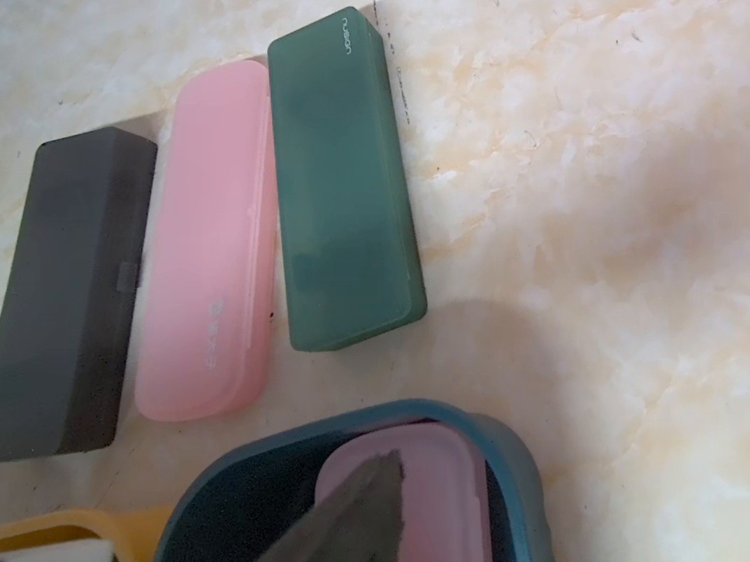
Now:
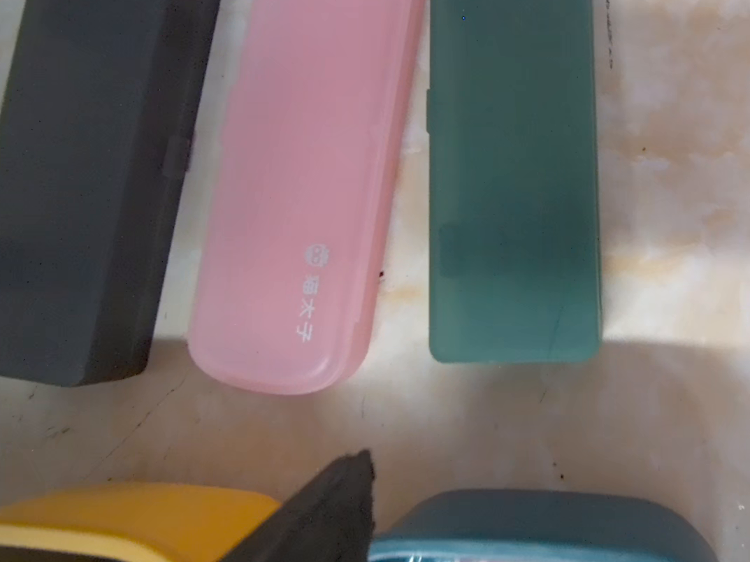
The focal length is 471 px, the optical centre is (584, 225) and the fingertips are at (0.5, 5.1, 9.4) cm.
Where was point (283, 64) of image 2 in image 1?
[189, 190]
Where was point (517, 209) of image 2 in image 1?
[343, 230]
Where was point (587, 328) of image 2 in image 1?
[399, 295]
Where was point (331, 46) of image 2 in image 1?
[218, 168]
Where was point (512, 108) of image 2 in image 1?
[331, 166]
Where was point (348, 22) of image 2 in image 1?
[227, 149]
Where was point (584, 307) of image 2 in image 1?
[395, 281]
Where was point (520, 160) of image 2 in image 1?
[340, 197]
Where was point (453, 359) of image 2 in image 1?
[313, 348]
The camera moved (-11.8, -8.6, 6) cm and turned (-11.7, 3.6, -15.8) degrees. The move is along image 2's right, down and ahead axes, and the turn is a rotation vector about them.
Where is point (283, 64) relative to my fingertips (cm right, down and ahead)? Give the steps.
Match in image 1: (189, 190)
Lens distortion: small
Without the rotation = (189, 190) rotated by (11.7, -3.6, 15.8) degrees = (150, -40)
Disparity in x = 150 - 283 = -133 px
Pixels from centre = 150 - 584 = -434 px
Depth = (focal length * move right - pixels from centre * move ahead) / disparity = (471 * (-11.8) - (-434) * 6) / (-133) = (-5557.8 - (-2604)) / (-133) = -2953.8 / (-133) = 22.2 cm
Right of the camera: about -14.2 cm
Down from the camera: about -7.1 cm
From the fingertips = (right, down, depth) - fingertips = (-14.2, -7.1, 22.2) - (0.5, 5.1, 9.4) = (-14.7, -12.2, 12.8) cm
If I closed now, would that point be between the fingertips? no
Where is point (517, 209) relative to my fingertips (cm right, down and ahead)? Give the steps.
Match in image 1: (343, 230)
Lens distortion: small
Without the rotation = (343, 230) rotated by (11.7, -3.6, 15.8) degrees = (318, 57)
Disparity in x = 318 - 517 = -199 px
Pixels from centre = 318 - 584 = -266 px
Depth = (focal length * move right - pixels from centre * move ahead) / disparity = (471 * (-11.8) - (-266) * 6) / (-199) = (-5557.8 - (-1596)) / (-199) = -3961.8 / (-199) = 19.9 cm
Right of the camera = (x - centre x) * depth / focal length = (517 - 584) * 19.9 / 471 = -2.8 cm
Down from the camera = (y - centre y) * depth / focal length = (209 - 225) * 19.9 / 471 = -0.7 cm
From the fingertips = (right, down, depth) - fingertips = (-2.8, -0.7, 19.9) - (0.5, 5.1, 9.4) = (-3.3, -5.8, 10.5) cm
If I closed now, would that point be between the fingertips? no
